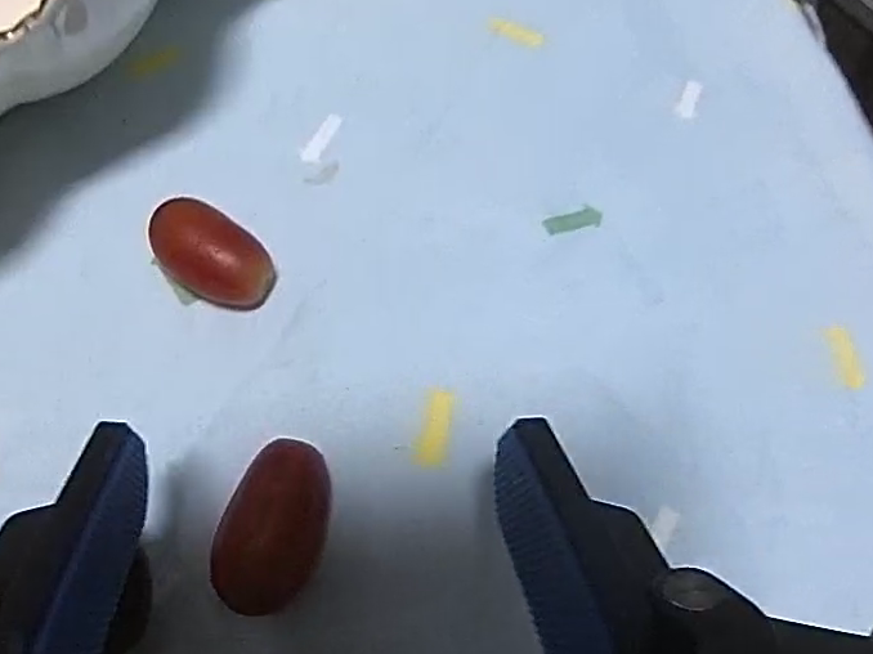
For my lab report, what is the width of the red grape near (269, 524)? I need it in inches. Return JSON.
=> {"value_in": 0.7}
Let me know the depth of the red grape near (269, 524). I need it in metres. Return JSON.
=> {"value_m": 0.130}
